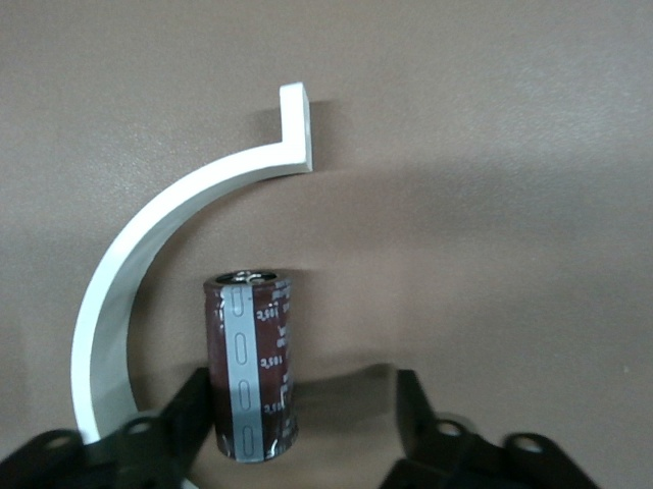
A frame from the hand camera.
Prompt: Camera-to-point at (199, 76) range? No need to be exact.
Response: 14 cm

Prompt: Give the depth of the point at (528, 102) relative to the camera. No need to be exact.
Response: 14 cm

Prompt: Measure the straight-line distance from the point at (43, 59) to the point at (377, 109). No need to be exact.
Response: 12 cm

Prompt: Range to the point at (408, 76)? No need to be exact.
Response: 14 cm

Prompt: Based on this photo, what's the distance between the point at (148, 310) and the point at (251, 66)? No need to be exact.
Response: 10 cm

Prompt: Checking: how far is the point at (43, 59) from my camera right now? No need to be exact.
Response: 14 cm

Prompt: What's the range from the camera to the point at (377, 109)? No need to be exact.
Response: 14 cm

Prompt: Report the point-to-point distance between the point at (408, 76) and the point at (199, 76). No need to be exact.
Response: 8 cm

